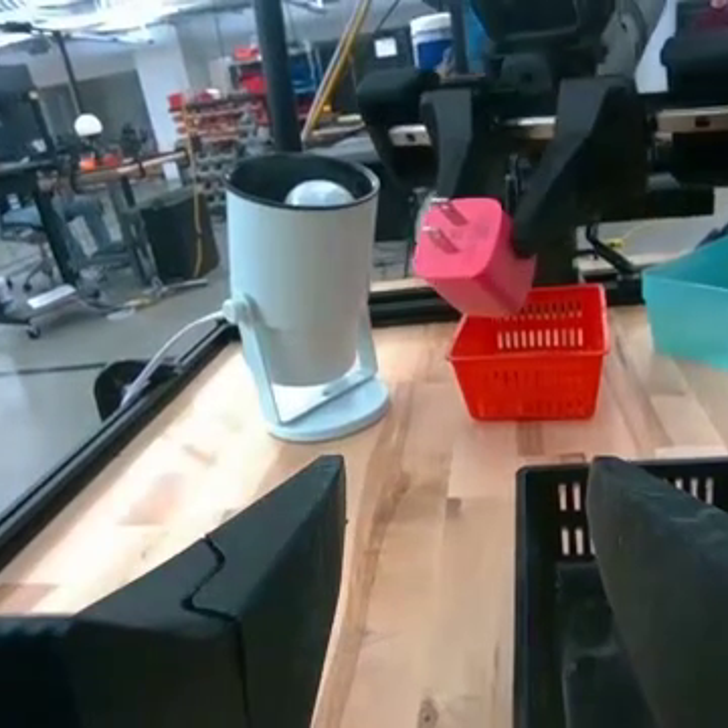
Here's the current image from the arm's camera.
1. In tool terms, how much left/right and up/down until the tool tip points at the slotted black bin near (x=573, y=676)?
Right by 5.8 cm, then down by 15.9 cm.
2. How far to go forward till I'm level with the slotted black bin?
Approximately 11.7 cm.
